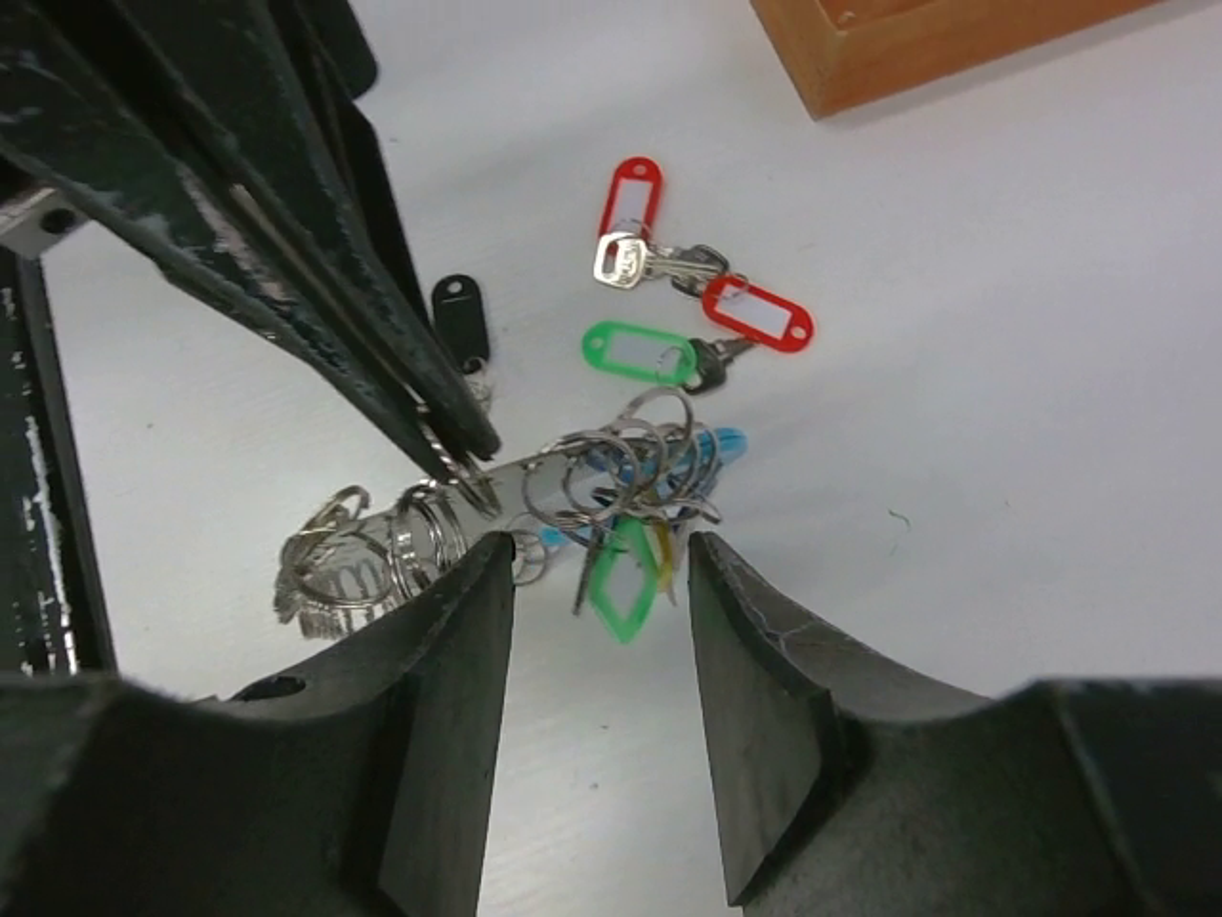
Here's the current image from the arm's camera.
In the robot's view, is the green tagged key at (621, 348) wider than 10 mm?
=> Yes
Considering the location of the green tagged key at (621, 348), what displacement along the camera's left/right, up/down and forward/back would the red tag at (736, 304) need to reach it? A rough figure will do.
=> Left: 48 mm, down: 18 mm, forward: 1 mm
